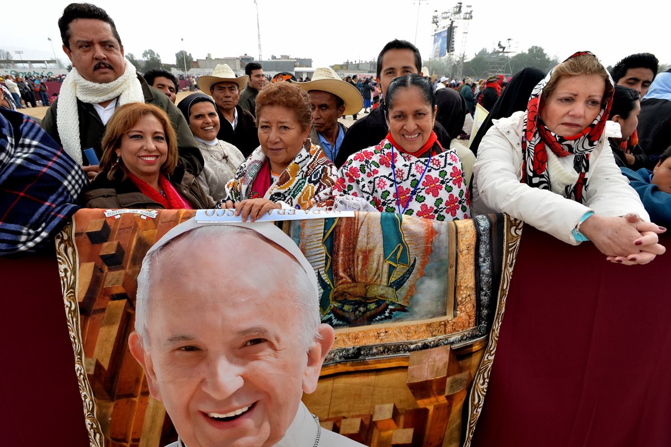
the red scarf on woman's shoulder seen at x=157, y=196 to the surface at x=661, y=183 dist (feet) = 5.2
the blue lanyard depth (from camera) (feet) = 4.7
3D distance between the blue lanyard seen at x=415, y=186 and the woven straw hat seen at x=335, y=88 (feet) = 3.0
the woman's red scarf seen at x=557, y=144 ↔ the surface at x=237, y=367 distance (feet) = 3.7
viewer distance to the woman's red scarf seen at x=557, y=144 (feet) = 4.3
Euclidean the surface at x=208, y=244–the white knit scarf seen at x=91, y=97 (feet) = 3.7
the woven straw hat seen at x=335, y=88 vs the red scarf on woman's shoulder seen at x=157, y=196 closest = red scarf on woman's shoulder
